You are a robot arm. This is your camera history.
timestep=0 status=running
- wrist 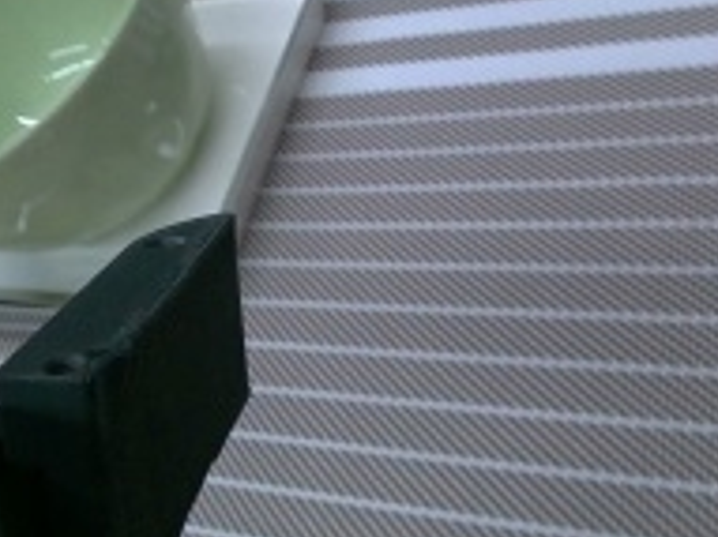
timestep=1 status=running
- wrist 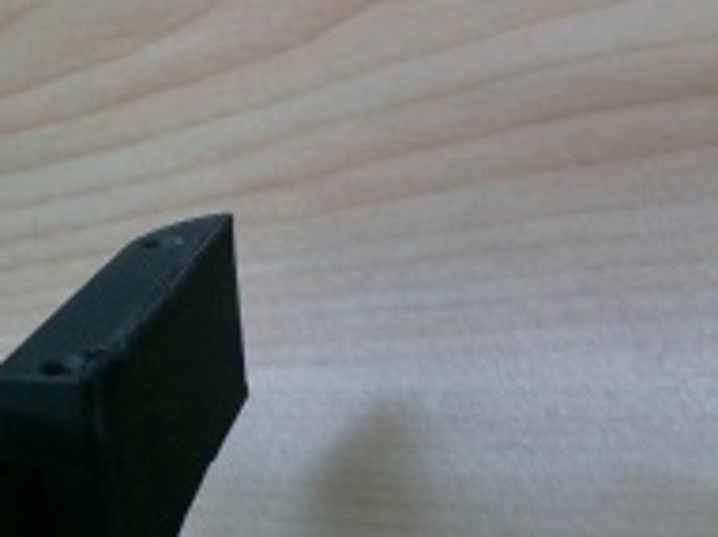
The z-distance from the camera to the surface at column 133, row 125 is 0.16 m.
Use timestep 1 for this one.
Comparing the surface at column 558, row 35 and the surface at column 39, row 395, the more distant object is the surface at column 558, row 35.
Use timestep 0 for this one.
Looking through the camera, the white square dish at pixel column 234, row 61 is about 0.30 m away.
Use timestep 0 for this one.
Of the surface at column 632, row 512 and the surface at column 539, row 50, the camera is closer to the surface at column 632, row 512.
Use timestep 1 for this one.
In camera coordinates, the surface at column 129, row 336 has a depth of 0.08 m.
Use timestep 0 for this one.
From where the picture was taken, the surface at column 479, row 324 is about 0.21 m away.
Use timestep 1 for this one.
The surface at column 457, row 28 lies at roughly 0.15 m from the camera.
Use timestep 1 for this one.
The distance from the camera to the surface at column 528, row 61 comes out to 0.14 m.
